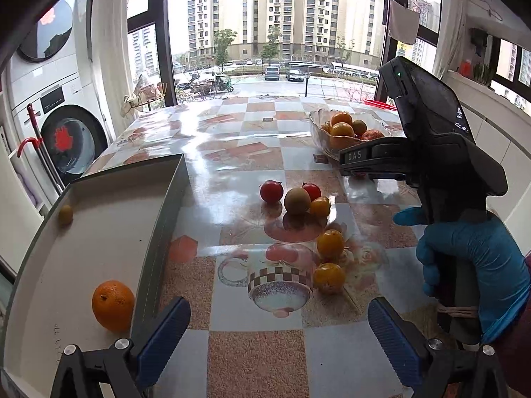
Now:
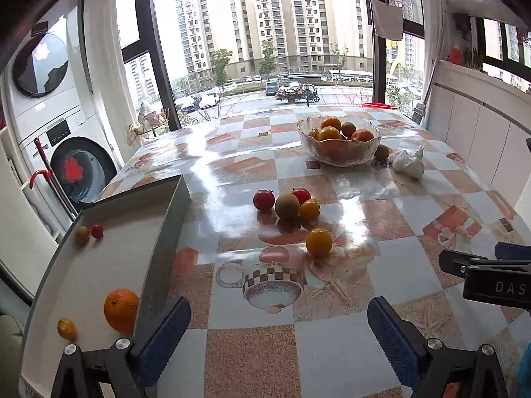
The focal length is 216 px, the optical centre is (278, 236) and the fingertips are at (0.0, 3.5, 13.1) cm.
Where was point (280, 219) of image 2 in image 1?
[287, 213]
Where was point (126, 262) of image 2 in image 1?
[117, 246]
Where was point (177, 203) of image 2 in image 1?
[176, 184]
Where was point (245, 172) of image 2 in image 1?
[249, 158]
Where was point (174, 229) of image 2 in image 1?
[171, 213]
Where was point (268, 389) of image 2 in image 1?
[276, 396]
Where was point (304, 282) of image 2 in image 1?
[313, 286]
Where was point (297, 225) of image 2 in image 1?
[305, 222]
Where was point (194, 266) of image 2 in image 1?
[193, 258]
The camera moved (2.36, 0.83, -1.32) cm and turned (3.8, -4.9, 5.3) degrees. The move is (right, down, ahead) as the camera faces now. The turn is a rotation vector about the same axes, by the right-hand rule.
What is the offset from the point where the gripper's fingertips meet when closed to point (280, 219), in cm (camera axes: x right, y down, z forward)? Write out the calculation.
Match in image 1: (287, 213)
Lens distortion: small
Corrected for the turn = (287, 213) rotated by (-3.8, 4.9, -5.3) degrees = (304, 226)
Shift in x = 304 - 280 = 24 px
Pixels from centre = 304 - 278 = 26 px
Depth = (focal length * move right - pixels from centre * move ahead) / shift = (216 * 2.36 - 26 * (-1.32)) / 24 = (509.76 - (-34.32)) / 24 = 544.08 / 24 = 22.7 cm
Right of the camera = (x - centre x) * depth / focal length = (280 - 278) * 22.7 / 216 = 0.2 cm
Down from the camera = (y - centre y) * depth / focal length = (219 - 236) * 22.7 / 216 = -1.8 cm
Offset = (right, down, depth) - fingertips = (0.2, -1.8, 22.7) - (0.0, 3.5, 13.1) = (0.2, -5.3, 9.6) cm
Between the fingers? no
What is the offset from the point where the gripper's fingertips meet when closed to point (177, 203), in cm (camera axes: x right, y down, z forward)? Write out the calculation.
Match in image 1: (176, 184)
Lens distortion: large, but it mostly cancels out here
Corrected for the turn = (176, 184) rotated by (-3.8, 4.9, -5.3) degrees = (195, 209)
Shift in x = 195 - 177 = 18 px
Pixels from centre = 195 - 278 = -83 px
Depth = (focal length * move right - pixels from centre * move ahead) / shift = (216 * 2.36 - (-83) * (-1.32)) / 18 = (509.76 - 109.56) / 18 = 400.2 / 18 = 22.2 cm
Right of the camera ~ -11.3 cm
Down from the camera ~ -3.7 cm
Offset = (right, down, depth) - fingertips = (-11.3, -3.7, 22.2) - (0.0, 3.5, 13.1) = (-11.3, -7.2, 9.1) cm
Between the fingers? no
